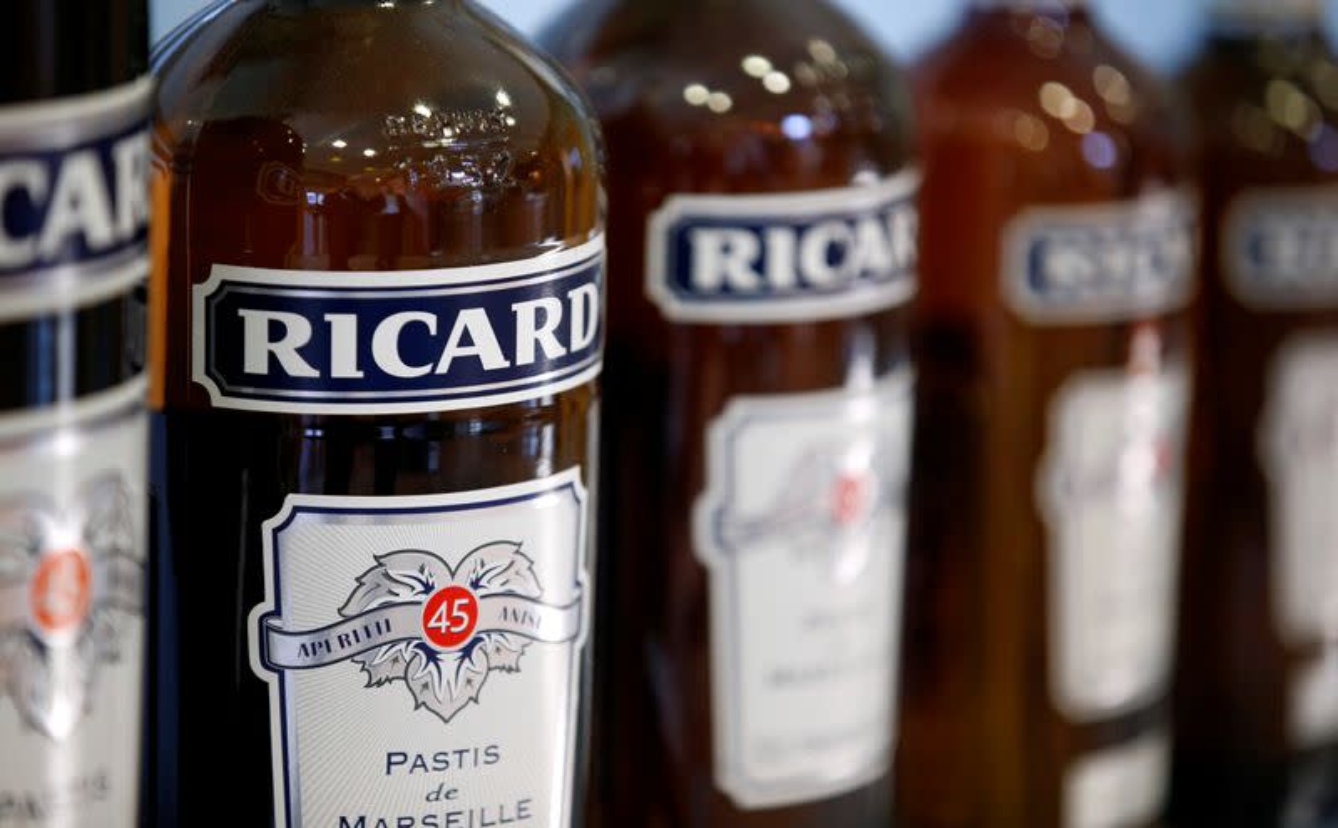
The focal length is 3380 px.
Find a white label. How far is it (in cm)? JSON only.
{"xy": [806, 587], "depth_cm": 79.3}
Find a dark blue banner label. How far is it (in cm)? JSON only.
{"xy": [400, 335], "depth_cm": 66.5}
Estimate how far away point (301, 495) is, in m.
0.670
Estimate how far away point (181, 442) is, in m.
0.683
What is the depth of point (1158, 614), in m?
0.935
